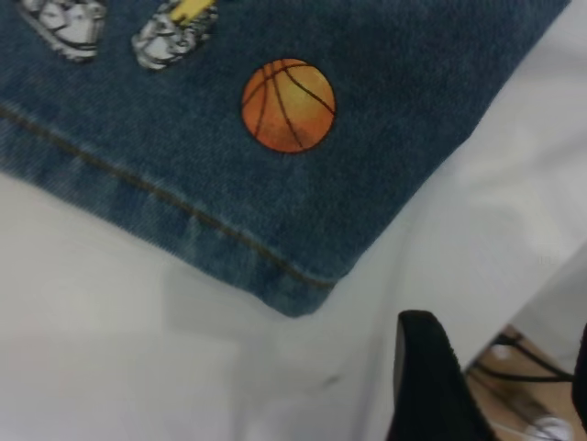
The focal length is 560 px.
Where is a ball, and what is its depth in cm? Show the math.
Pixel: (288, 103)
Endpoints: (241, 106), (335, 106)
Apparent size = 335 − 241 = 94 px
Real size ≈ 2.9 cm
Distance = focal length × real size / apparent size = 560 × 2.9 / 94 = 17.3 cm
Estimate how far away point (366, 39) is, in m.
0.17
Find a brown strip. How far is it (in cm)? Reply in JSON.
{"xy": [35, 129], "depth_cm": 17.1}
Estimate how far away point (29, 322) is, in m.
0.20
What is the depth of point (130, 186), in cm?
17.7
